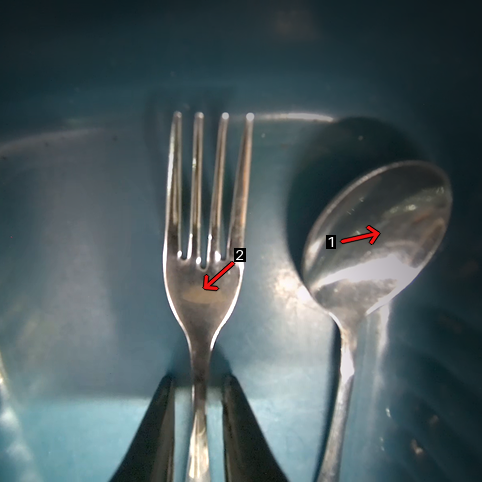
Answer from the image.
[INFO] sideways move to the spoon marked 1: Right: 0.046 m
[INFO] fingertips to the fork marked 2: Right: 0.002 m, then up: 0.039 m, then forward: 0.004 m
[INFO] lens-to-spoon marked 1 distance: 0.070 m
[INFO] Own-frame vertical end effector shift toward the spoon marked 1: Up
